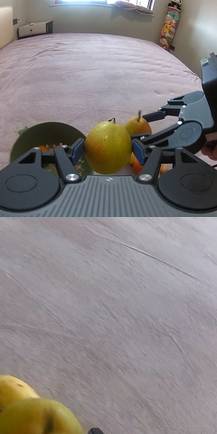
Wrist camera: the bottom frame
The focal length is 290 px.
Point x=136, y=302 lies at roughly 464 mm from the camera.
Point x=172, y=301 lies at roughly 492 mm from the camera.
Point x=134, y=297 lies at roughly 473 mm from the camera.
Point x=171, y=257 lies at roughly 604 mm from the camera.
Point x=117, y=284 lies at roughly 487 mm from the camera.
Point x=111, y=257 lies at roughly 540 mm from the camera.
